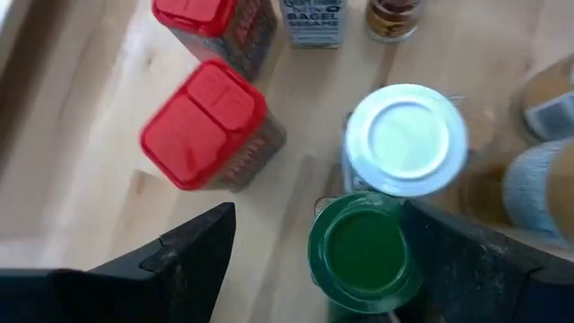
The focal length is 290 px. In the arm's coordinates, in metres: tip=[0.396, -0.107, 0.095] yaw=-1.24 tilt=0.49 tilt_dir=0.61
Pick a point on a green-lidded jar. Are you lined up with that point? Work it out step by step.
Green-lidded jar: pixel (365, 273)
Where the gripper would land: (316, 214)
Gap right in the image ≈ 0.017 m
Gap up in the image ≈ -0.021 m
Image right, in the arm's axes = (cos(yaw), sin(yaw)) = (cos(-1.24), sin(-1.24)) = (0.325, -0.946)
Image up, in the arm's axes = (-sin(yaw), cos(yaw)) = (0.946, 0.325)
Move = gap right × image right + gap up × image up = 0.017 × (0.325, -0.946) + (-0.021) × (0.946, 0.325) = (-0.014, -0.023) m
Target = tip + move = (0.396, -0.107) + (-0.014, -0.023) = (0.382, -0.130) m
Length of the move = √((-0.014)² + (-0.023)²) = 0.027 m
Lined up (within 0.02 m)? 0.027 ≥ 0.02, so no
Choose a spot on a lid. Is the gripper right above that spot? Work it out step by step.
Lid: pixel (200, 128)
Where the gripper would land: (316, 214)
Gap right in the image ≈ -0.055 m
Gap up in the image ≈ 0.039 m
Image right, in the arm's axes = (cos(yaw), sin(yaw)) = (cos(-1.24), sin(-1.24)) = (0.325, -0.946)
Image up, in the arm's axes = (-sin(yaw), cos(yaw)) = (0.946, 0.325)
Move = gap right × image right + gap up × image up = -0.055 × (0.325, -0.946) + 0.039 × (0.946, 0.325) = (0.019, 0.065) m
Target = tip + move = (0.396, -0.107) + (0.019, 0.065) = (0.415, -0.042) m
Length of the move = √(0.019² + 0.065²) = 0.068 m
Lined up (within 0.02 m)? 0.068 ≥ 0.02, so no
